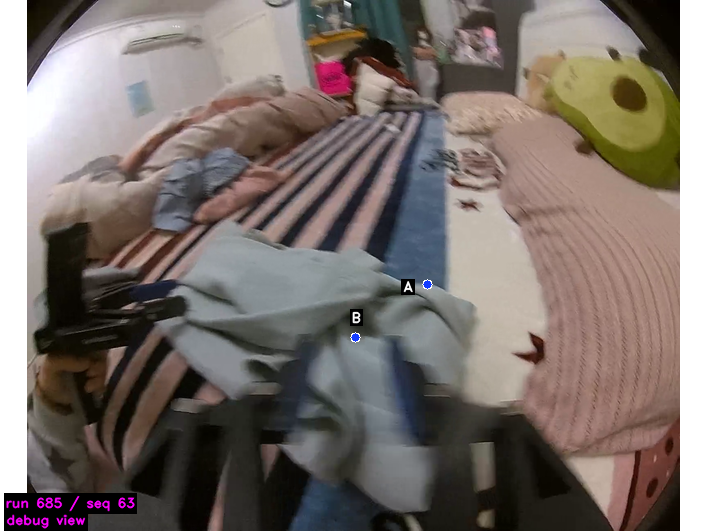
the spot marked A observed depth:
24 cm
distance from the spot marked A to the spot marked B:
11 cm
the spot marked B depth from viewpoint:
17 cm
